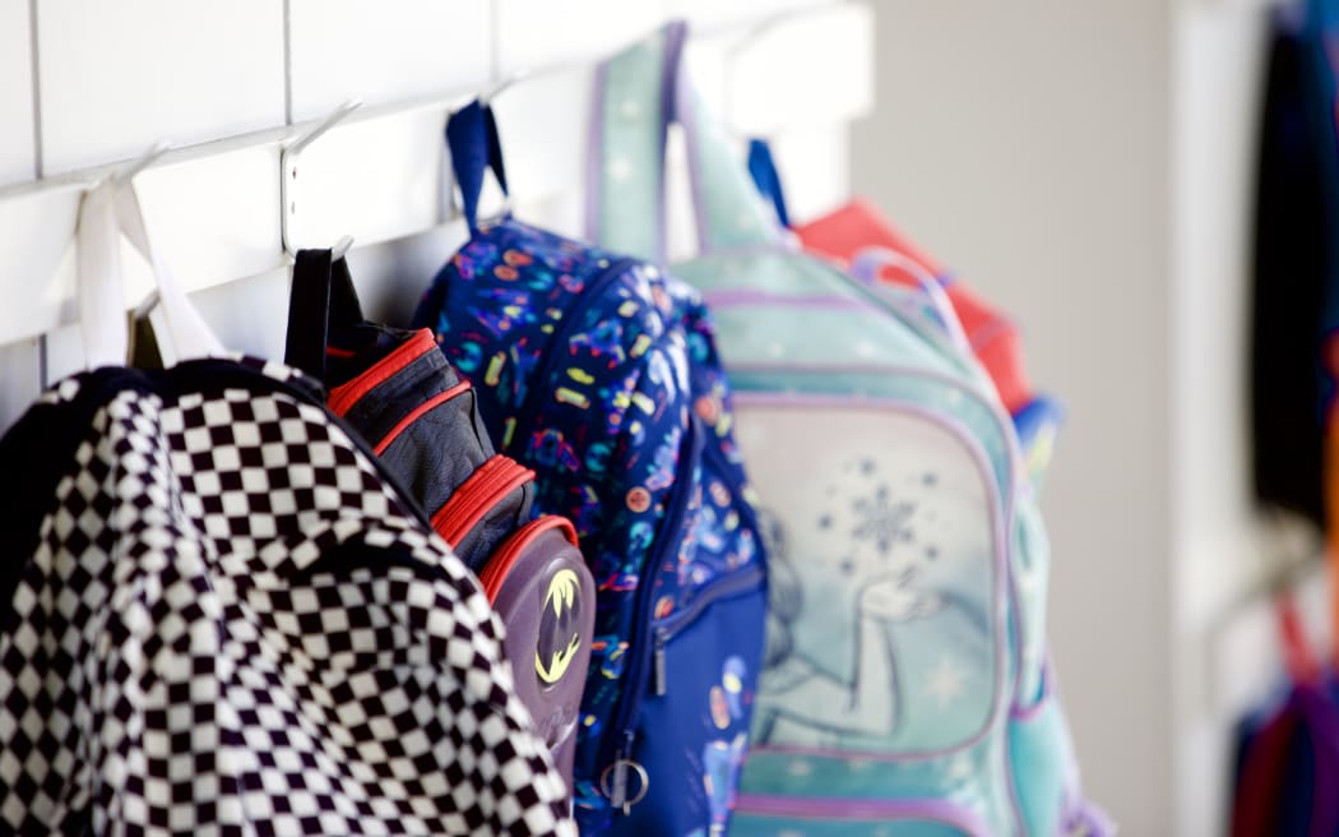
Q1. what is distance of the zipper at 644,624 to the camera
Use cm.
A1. Around 126.1 cm.

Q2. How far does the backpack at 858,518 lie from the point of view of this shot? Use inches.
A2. I'd say 56.0 in.

